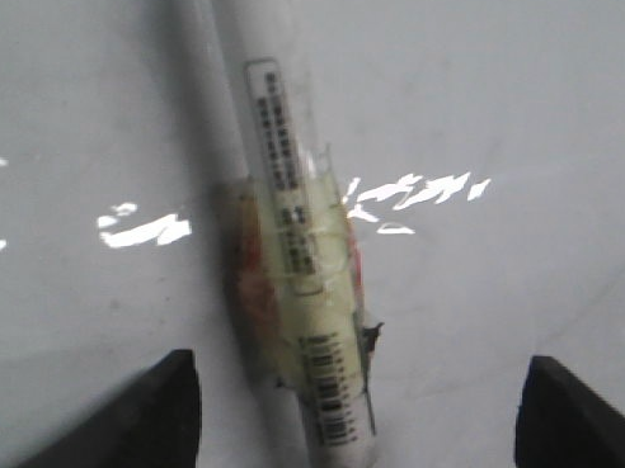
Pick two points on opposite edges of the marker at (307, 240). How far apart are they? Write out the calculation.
Physical size ≈ 2.2 cm
Opposite edges: (245, 249), (351, 235)
Apparent size = √((351 − 245)² + (249 − 235)²) = 107 px
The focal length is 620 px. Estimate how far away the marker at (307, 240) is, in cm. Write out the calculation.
Distance from the camera = focal length × physical size / apparent size = 620 × 2.2 / 107 = 12.7 cm
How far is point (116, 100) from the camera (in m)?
0.120
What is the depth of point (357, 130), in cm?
15.2
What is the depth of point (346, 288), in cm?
12.2
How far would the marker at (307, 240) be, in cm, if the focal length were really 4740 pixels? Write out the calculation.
Distance from the camera = focal length × physical size / apparent size = 4740 × 2.2 / 107 = 97.5 cm
